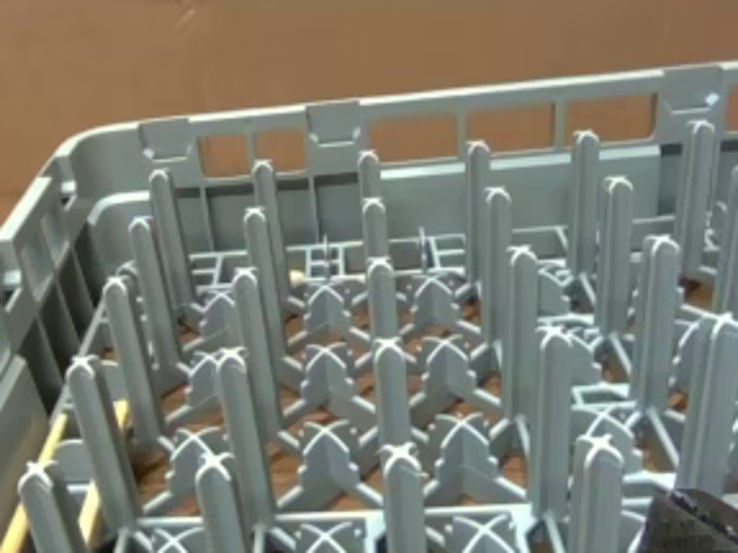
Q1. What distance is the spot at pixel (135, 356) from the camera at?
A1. About 339 mm.

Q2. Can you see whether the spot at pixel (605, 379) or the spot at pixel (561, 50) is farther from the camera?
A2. The spot at pixel (561, 50).

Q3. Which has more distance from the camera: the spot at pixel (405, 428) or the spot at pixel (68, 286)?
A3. The spot at pixel (68, 286).

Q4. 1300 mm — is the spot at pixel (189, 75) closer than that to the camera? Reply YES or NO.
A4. YES.

